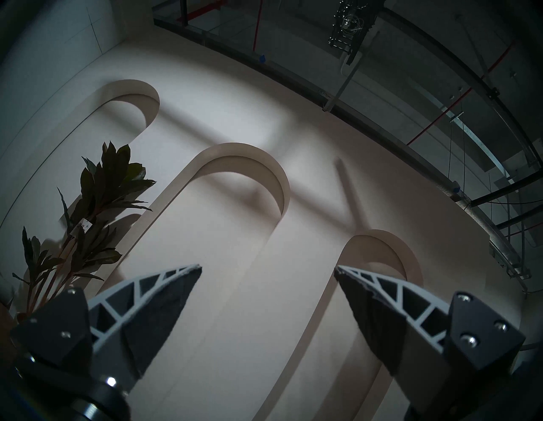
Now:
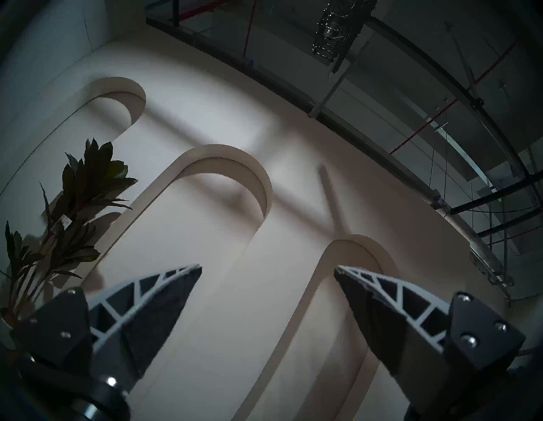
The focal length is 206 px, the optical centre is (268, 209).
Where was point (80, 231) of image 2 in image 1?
[100, 233]
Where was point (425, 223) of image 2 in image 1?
[445, 216]
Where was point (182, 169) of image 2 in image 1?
[199, 168]
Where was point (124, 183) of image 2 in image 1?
[143, 185]
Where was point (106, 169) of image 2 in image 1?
[124, 172]
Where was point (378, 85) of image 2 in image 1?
[391, 75]
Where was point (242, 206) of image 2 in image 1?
[259, 204]
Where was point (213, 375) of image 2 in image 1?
[235, 373]
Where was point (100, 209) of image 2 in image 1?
[119, 211]
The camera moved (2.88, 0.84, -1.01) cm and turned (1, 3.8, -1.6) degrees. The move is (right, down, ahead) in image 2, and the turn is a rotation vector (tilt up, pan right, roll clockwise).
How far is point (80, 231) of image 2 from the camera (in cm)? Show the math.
Match in image 1: (100, 233)
Lens distortion: too large to triangulate
Estimated depth ≈ 107.7 cm
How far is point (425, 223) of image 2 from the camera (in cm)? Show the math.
Match in image 1: (445, 216)
Lens distortion: too large to triangulate
Estimated depth ≈ 188.6 cm
